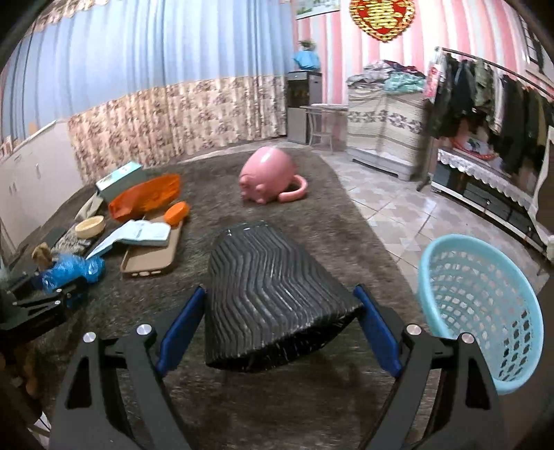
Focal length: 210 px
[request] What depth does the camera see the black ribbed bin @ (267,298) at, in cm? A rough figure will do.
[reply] 9 cm.
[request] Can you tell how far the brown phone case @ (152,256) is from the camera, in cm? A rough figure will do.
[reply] 23 cm.
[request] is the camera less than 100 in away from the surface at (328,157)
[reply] Yes.
